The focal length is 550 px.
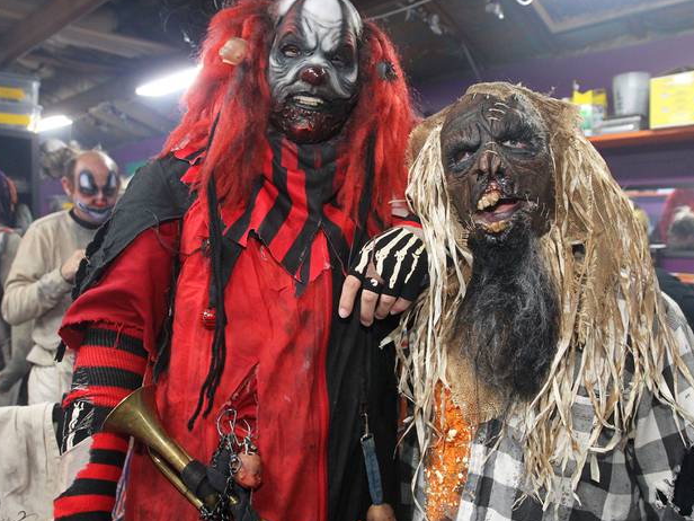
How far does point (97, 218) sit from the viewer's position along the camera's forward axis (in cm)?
257

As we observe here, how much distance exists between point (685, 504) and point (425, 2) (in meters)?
3.38

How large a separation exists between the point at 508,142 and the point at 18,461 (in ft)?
4.67

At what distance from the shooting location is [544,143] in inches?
43.9

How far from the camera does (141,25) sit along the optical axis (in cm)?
409

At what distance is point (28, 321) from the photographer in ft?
8.89

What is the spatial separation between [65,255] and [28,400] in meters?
0.72

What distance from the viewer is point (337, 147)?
1227mm

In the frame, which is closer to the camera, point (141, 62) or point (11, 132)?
point (11, 132)

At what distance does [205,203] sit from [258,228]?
12 centimetres

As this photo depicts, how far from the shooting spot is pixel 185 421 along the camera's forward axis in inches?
42.0

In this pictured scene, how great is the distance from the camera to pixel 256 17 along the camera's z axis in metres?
1.30

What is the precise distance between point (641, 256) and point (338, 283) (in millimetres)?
619

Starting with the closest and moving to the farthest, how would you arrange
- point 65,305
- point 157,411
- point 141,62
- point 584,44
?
point 157,411
point 65,305
point 584,44
point 141,62

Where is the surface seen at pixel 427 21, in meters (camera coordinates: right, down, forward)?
(0.55, -1.62, 3.69)

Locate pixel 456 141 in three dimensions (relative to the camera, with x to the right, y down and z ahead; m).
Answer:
(0.23, -0.25, 1.14)

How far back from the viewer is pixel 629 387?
3.37 ft

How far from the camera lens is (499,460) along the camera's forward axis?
1.08 meters

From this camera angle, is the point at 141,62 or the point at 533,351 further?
the point at 141,62

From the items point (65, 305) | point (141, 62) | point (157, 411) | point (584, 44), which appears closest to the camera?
point (157, 411)

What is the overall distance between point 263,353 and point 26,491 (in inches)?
33.8

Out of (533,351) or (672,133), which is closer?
(533,351)

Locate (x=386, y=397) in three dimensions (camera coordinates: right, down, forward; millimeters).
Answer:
(91, 307, 1235)
